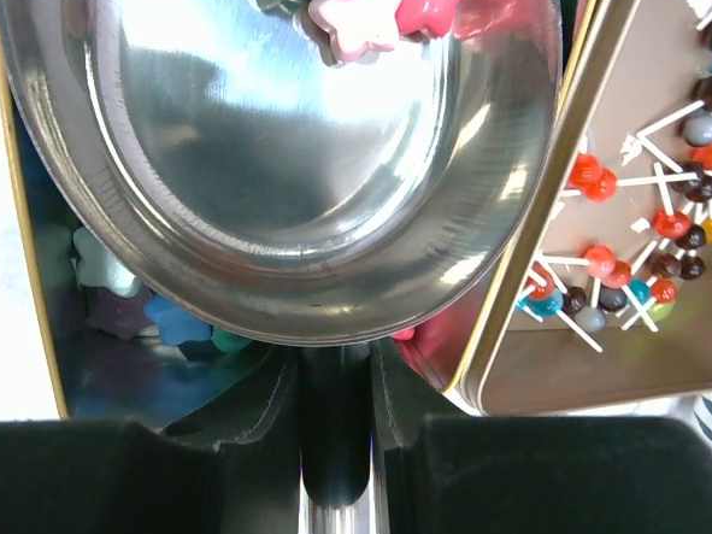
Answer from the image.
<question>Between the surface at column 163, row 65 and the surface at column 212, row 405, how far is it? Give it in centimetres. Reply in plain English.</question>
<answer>Straight line: 7.7 cm.</answer>
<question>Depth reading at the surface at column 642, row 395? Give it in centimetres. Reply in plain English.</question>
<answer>Roughly 22.1 cm.</answer>
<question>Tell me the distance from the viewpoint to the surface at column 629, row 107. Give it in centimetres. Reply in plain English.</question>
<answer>It's roughly 19.9 cm from the lens.</answer>
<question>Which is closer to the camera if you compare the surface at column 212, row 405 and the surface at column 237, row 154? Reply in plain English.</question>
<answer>That's the surface at column 212, row 405.</answer>
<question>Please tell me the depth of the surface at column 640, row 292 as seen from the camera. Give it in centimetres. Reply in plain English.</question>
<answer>Roughly 25.6 cm from the viewpoint.</answer>
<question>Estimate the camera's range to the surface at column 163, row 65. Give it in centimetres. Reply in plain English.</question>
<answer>I'd say 10.9 cm.</answer>
